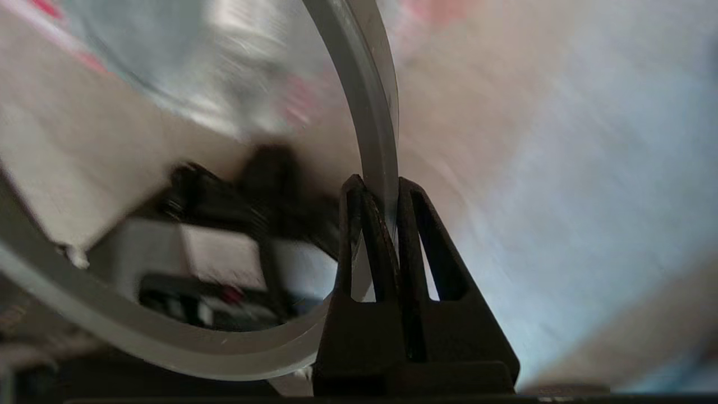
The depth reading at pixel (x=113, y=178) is 719 mm.
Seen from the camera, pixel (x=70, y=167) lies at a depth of 718 mm.
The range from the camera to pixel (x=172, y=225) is 436 mm.
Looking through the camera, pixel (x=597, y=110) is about 542 mm away.
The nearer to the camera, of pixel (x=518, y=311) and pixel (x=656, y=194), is pixel (x=656, y=194).
